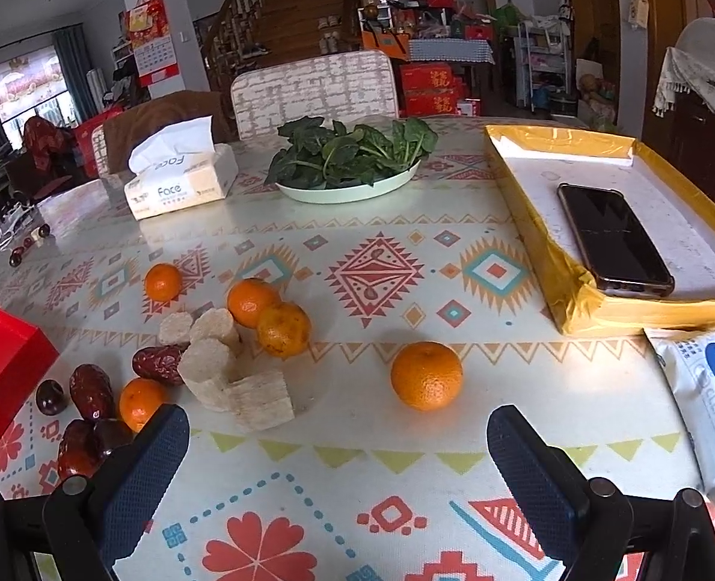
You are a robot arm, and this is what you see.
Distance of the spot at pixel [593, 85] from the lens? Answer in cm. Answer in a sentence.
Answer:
From the lens, the spot at pixel [593, 85] is about 243.4 cm away.
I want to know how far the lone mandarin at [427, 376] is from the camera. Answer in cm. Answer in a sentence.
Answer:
From the viewpoint of this photo, the lone mandarin at [427, 376] is 16.7 cm away.
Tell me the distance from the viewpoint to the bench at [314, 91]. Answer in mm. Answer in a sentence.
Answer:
The distance from the camera to the bench at [314, 91] is 809 mm.
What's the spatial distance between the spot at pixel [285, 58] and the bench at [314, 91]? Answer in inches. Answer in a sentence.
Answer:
The spot at pixel [285, 58] and the bench at [314, 91] sit about 119.2 in from each other.
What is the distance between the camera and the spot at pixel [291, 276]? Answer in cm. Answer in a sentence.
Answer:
The camera is separated from the spot at pixel [291, 276] by 28.8 cm.
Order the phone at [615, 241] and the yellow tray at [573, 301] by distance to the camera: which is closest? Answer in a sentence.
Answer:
Between the yellow tray at [573, 301] and the phone at [615, 241], the nearer to the camera turns out to be the yellow tray.
